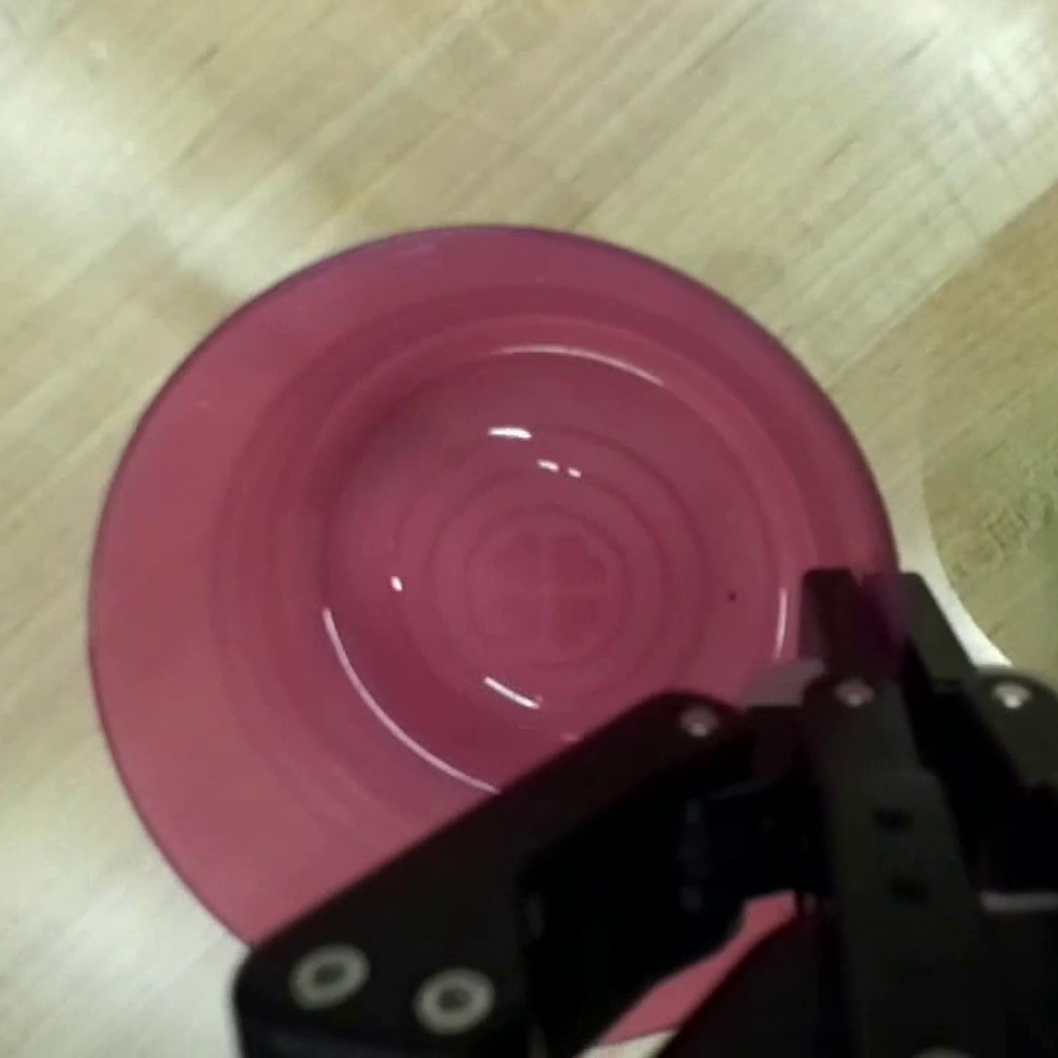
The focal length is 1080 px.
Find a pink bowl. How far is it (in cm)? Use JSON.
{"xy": [491, 475], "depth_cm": 19.4}
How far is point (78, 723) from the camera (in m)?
0.201
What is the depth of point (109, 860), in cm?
20.7
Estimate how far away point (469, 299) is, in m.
0.183
